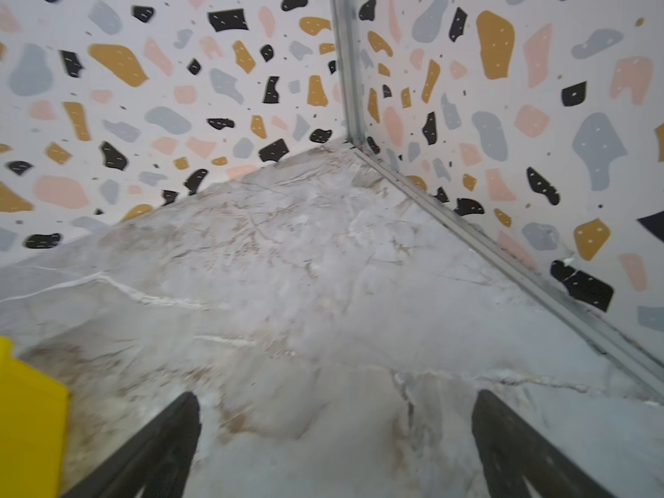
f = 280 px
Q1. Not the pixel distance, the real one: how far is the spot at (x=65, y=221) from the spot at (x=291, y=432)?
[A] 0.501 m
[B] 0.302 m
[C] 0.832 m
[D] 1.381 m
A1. [A] 0.501 m

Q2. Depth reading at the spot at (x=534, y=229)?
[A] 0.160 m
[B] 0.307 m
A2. [B] 0.307 m

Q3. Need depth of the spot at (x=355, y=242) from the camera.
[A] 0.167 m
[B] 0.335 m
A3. [B] 0.335 m

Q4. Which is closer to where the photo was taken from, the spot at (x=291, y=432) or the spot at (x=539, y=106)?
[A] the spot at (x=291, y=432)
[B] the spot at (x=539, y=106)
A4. [A] the spot at (x=291, y=432)

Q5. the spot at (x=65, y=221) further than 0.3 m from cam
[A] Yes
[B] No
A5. [A] Yes

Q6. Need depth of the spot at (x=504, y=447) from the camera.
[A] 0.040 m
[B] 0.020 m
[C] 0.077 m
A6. [C] 0.077 m

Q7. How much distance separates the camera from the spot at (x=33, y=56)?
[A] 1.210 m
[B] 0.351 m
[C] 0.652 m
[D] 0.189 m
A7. [B] 0.351 m

